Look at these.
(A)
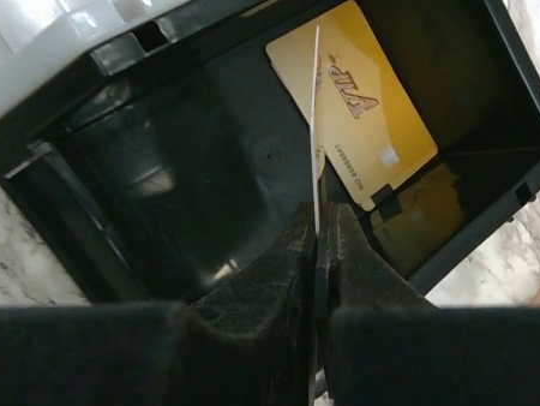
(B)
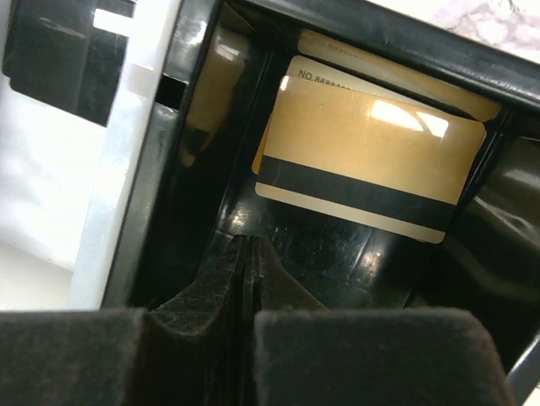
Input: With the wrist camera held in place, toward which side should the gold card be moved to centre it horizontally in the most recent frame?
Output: left
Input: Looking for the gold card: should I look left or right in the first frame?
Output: right
